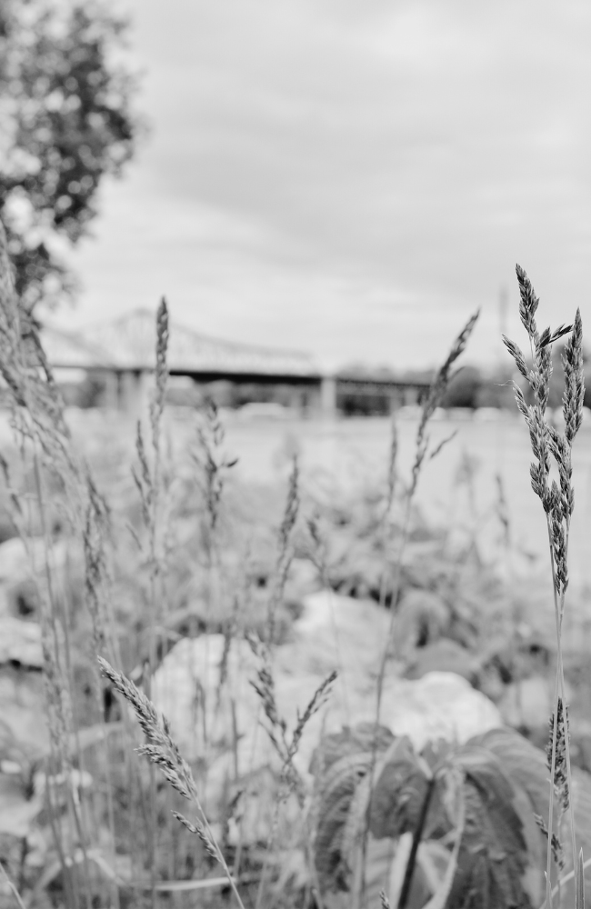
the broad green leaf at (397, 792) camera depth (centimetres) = 83.5
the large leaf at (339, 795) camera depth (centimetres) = 83.9
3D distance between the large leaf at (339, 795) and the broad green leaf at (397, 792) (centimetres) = 3.6
